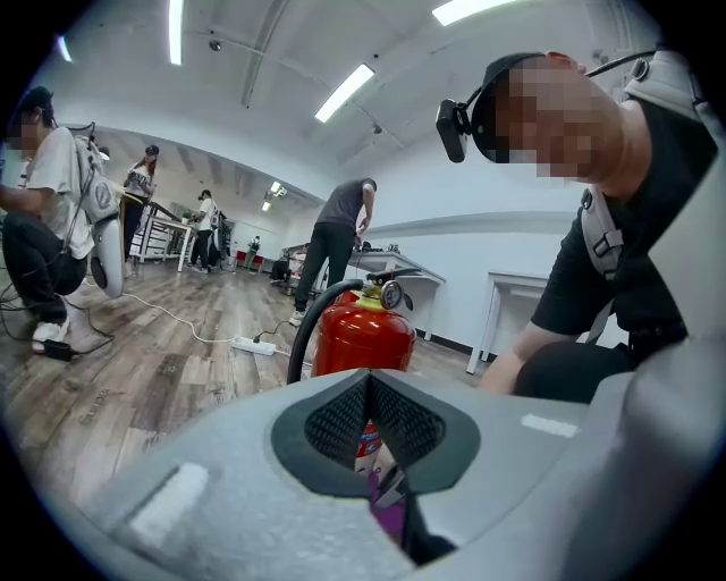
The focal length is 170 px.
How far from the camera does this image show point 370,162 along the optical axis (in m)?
3.154

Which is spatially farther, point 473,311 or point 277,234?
point 277,234

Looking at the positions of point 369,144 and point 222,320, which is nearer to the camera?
point 222,320

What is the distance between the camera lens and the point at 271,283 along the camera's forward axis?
357.6 cm

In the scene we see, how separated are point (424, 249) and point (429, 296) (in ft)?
2.100

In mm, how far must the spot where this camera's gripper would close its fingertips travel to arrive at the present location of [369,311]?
88

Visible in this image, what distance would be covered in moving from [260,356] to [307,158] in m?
3.993

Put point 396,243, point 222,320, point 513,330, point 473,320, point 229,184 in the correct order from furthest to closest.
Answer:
point 229,184
point 396,243
point 473,320
point 513,330
point 222,320

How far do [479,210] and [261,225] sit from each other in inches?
257.96

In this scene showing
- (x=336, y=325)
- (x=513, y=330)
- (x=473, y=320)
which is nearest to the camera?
(x=336, y=325)

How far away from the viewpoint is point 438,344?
1.776 metres

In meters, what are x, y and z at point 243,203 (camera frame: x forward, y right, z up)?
(5.067, -4.457, 2.977)

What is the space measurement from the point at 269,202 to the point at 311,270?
5.587m

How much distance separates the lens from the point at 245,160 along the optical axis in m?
2.356

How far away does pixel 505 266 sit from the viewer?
1.399 metres

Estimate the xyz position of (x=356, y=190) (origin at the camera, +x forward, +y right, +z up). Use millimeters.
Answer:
(1319, -80, 800)

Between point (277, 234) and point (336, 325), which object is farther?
point (277, 234)

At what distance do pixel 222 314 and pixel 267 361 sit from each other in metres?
0.722

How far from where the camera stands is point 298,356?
156 mm

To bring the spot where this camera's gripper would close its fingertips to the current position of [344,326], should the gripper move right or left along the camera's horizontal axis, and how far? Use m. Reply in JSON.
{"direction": "left", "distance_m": 0.031}

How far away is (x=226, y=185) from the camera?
4.520 meters

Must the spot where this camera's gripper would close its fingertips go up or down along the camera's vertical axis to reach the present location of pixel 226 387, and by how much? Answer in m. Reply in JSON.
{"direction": "down", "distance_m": 0.294}

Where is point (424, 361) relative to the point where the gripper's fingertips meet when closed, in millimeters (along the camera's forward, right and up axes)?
(1094, 438, -526)

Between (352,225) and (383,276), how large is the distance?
122.5cm

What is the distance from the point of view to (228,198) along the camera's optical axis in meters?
4.707

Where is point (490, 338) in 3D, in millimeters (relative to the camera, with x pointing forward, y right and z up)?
(1375, 1177, -504)

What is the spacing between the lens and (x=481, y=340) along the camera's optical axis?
1047 mm
